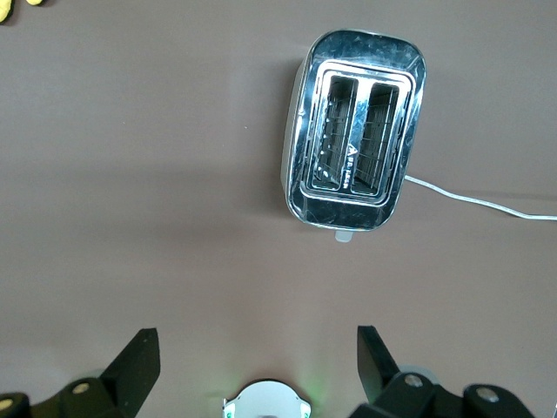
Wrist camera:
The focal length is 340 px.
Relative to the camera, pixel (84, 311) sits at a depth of six hundred sixty-three millimetres.
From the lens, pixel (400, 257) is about six hundred sixty-two millimetres away.
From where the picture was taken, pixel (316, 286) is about six hundred seventy millimetres away.
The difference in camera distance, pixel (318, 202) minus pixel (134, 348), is three hundred twelve millimetres.
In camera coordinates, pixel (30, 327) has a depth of six hundred sixty-eight millimetres.
